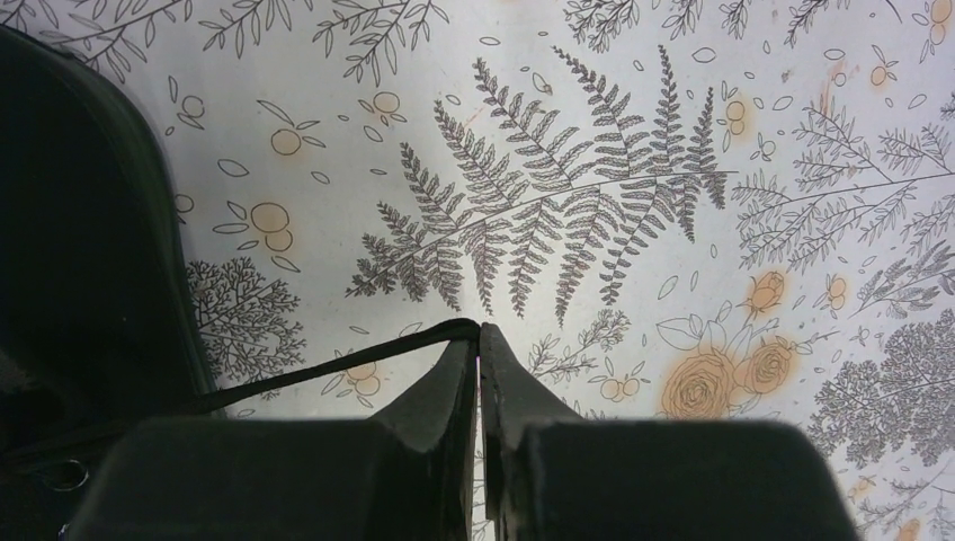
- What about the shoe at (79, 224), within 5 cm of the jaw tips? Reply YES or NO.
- NO
